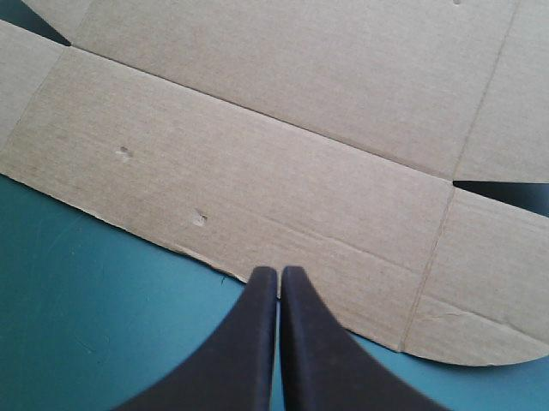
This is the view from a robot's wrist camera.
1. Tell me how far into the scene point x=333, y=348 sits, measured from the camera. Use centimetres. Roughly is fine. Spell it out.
Eight centimetres
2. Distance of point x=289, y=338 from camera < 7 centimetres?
Nope
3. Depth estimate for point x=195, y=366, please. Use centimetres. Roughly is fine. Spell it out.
Seven centimetres
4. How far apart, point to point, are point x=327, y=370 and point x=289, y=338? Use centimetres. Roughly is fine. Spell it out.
Two centimetres
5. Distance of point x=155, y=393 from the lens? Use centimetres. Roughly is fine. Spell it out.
Six centimetres
